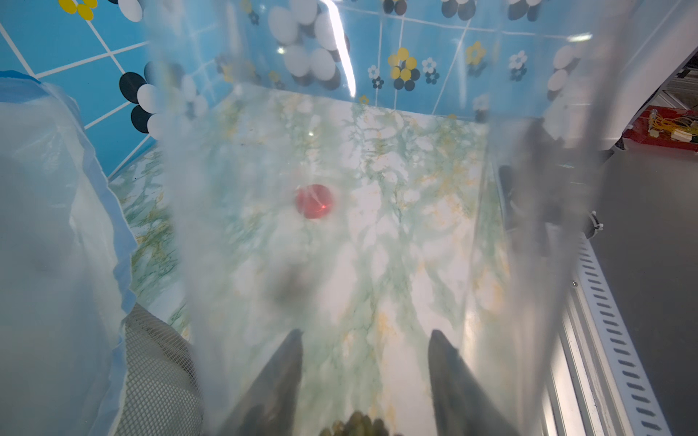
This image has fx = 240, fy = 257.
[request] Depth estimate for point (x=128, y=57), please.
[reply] The depth is 48.2 centimeters.
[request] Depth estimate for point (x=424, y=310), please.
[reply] The depth is 32.4 centimeters.
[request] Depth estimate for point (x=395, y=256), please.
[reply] The depth is 37.2 centimeters.
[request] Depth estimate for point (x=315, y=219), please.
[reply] The depth is 40.7 centimeters.
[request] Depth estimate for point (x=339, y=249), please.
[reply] The depth is 37.5 centimeters.
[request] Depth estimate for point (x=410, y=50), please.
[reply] The depth is 59.4 centimeters.
